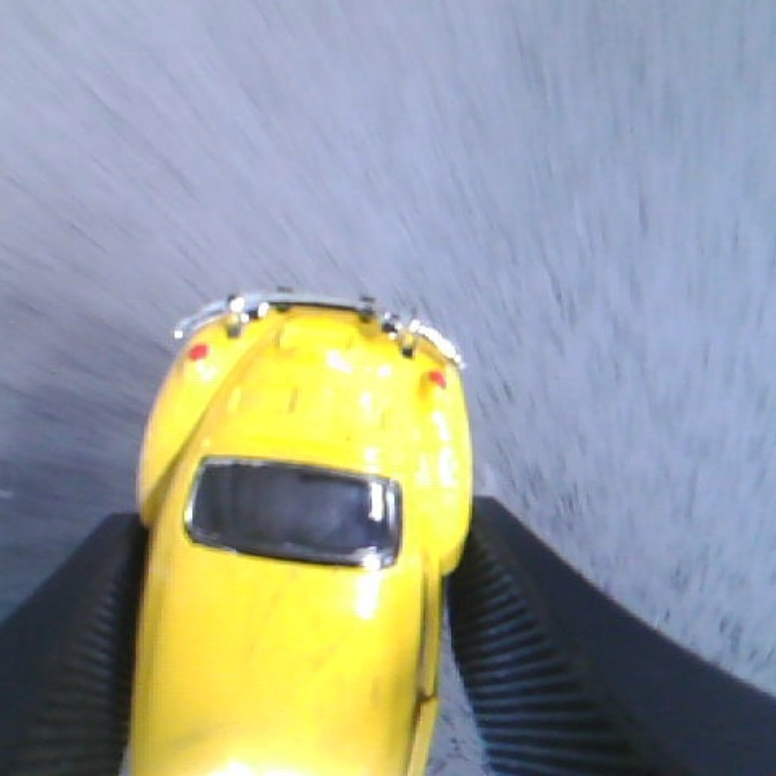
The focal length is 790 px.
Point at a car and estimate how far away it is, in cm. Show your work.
Pixel: (304, 476)
Opposite edges: (149, 531), (462, 540)
Span in pixels = sqrt((462 - 149)^2 + (540 - 531)^2) = 313 px
Physical span ≈ 3.9 cm
Distance from the camera = focal length * physical span / span in pixels = 790 * 3.9 / 313 = 9.8 cm
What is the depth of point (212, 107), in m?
0.265
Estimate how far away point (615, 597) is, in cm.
23.3
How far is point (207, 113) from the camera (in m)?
0.265
